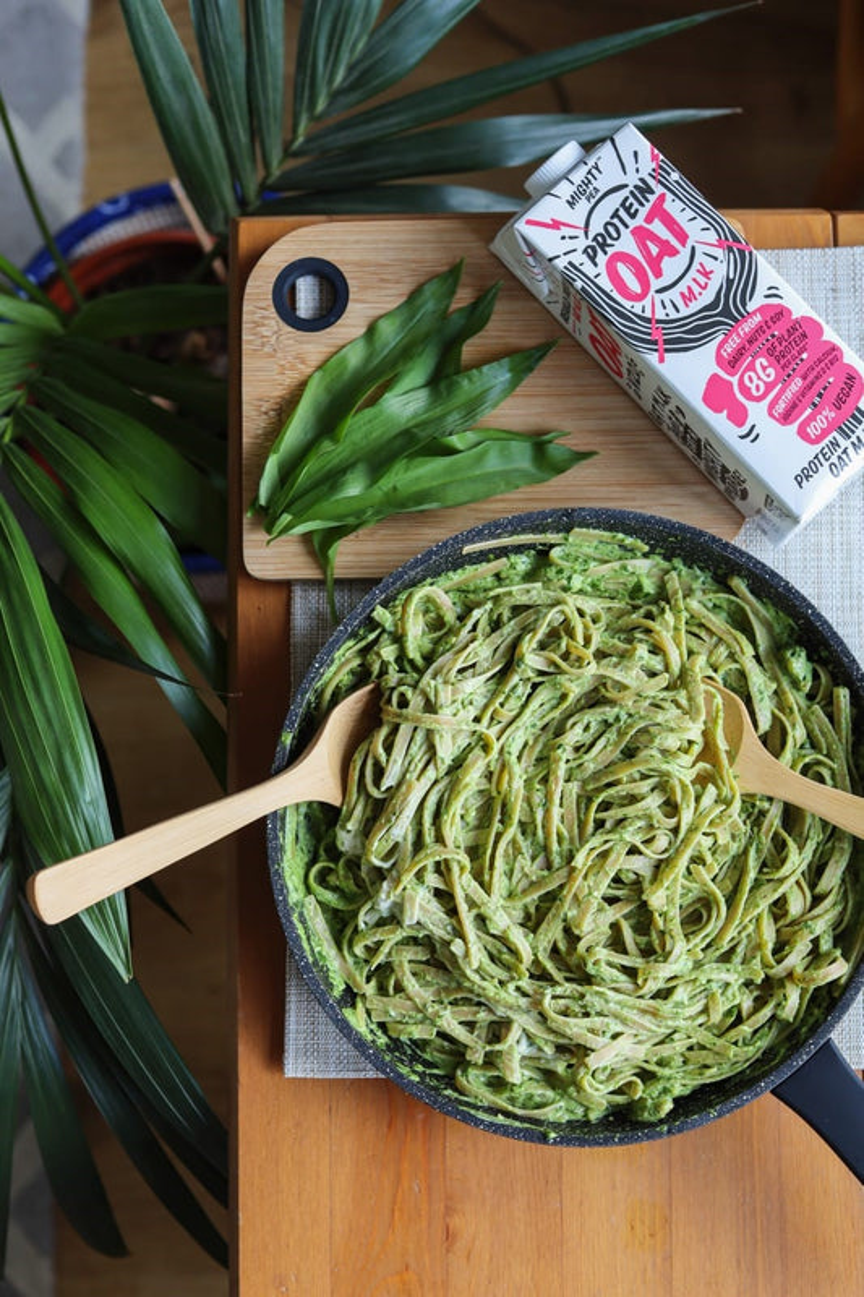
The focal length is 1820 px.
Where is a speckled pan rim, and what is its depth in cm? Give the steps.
Location: (477, 552)
Endpoints: (550, 1140), (574, 513)
Apparent size = sqrt((574 - 550)**2 + (1140 - 513)**2) = 627 px
Actual size ~ 29.8 cm
Distance = focal length * actual size / apparent size = 1820 * 29.8 / 627 = 86.5 cm
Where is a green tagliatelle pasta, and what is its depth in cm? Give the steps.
Location: (581, 834)
Endpoints: (566, 537), (595, 1116)
Apparent size = sqrt((595 - 566)**2 + (1116 - 537)**2) = 580 px
Actual size ~ 27.7 cm
Distance = focal length * actual size / apparent size = 1820 * 27.7 / 580 = 86.9 cm
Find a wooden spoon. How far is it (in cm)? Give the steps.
Location: (209, 821)
Endpoints: (34, 908), (378, 714)
Apparent size = sqrt((378 - 34)**2 + (908 - 714)**2) = 395 px
Actual size ~ 17.8 cm
Distance = focal length * actual size / apparent size = 1820 * 17.8 / 395 = 82.0 cm
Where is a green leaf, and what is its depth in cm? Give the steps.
Location: (470, 148)
Endpoints: (279, 177), (723, 109)
Apparent size = sqrt((723 - 279)**2 + (177 - 109)**2) = 449 px
Actual size ~ 24.1 cm
Distance = focal length * actual size / apparent size = 1820 * 24.1 / 449 = 97.7 cm
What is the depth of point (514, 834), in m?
0.87
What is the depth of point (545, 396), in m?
0.93
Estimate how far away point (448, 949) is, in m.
0.88
